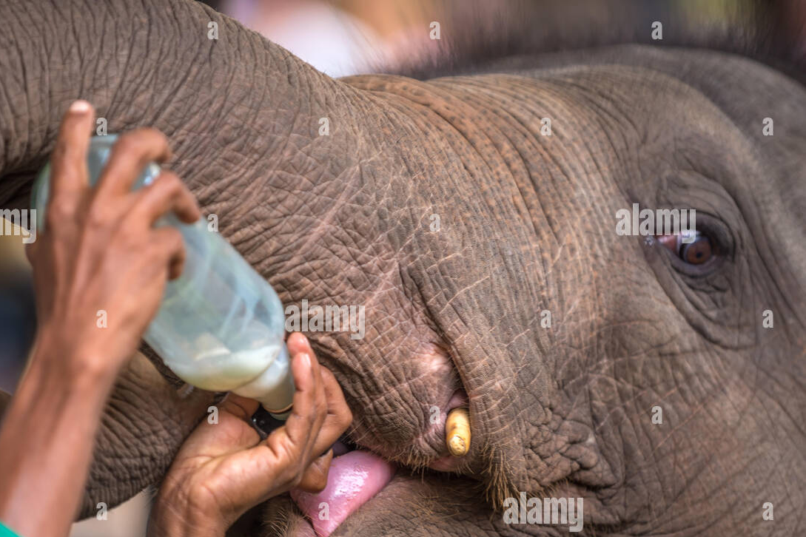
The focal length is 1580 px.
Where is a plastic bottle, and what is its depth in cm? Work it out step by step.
Position in the image: (209, 308)
Edges: (88, 148), (289, 410)
Size in the image = sqrt((289 - 88)^2 + (410 - 148)^2) = 330 px
True size: about 23.0 cm
Depth = focal length * true size / size in the image = 1580 * 23.0 / 330 = 110.1 cm
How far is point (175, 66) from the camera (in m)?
1.130
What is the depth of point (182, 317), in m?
1.080
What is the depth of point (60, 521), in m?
0.884
